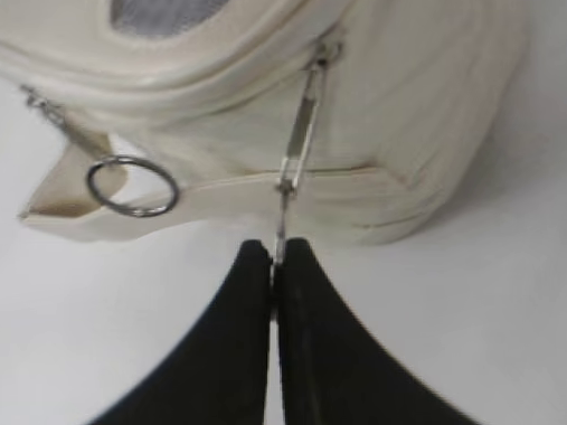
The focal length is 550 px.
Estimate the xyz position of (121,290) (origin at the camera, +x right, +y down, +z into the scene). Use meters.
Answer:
(-0.063, 0.030, 0.215)

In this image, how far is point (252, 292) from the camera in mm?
97

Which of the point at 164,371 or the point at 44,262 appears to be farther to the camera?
the point at 44,262

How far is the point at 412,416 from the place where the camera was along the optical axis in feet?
0.209

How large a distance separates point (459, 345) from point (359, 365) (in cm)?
9.0

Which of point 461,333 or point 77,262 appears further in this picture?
point 77,262

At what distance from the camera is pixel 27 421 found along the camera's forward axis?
0.223 m

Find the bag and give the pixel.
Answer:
(426,95)

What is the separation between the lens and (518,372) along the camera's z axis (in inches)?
5.82

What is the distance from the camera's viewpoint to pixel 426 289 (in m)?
0.164

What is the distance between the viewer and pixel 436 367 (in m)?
0.157

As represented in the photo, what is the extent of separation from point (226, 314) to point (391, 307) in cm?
8.9

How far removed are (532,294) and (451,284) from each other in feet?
0.070

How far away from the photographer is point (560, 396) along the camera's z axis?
14.2cm

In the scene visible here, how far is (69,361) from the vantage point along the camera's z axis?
21.8 cm

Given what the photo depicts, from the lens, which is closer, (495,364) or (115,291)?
(495,364)

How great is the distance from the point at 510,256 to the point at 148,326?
126 millimetres

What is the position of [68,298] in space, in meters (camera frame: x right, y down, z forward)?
(-0.088, 0.035, 0.229)
